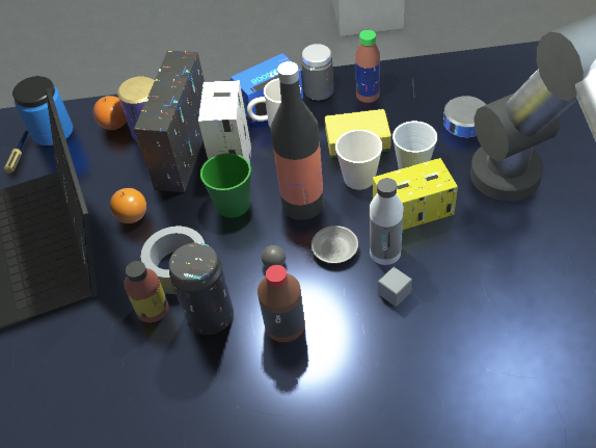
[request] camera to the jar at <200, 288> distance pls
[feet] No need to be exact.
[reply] About 4 ft.
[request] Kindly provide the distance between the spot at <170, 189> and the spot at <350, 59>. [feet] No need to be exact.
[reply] About 6 ft.
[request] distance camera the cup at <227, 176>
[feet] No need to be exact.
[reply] About 4 ft.
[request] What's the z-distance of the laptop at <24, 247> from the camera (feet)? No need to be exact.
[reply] About 4 ft.
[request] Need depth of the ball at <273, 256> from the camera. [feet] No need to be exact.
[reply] About 4 ft.
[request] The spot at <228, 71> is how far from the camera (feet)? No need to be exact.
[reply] About 10 ft.
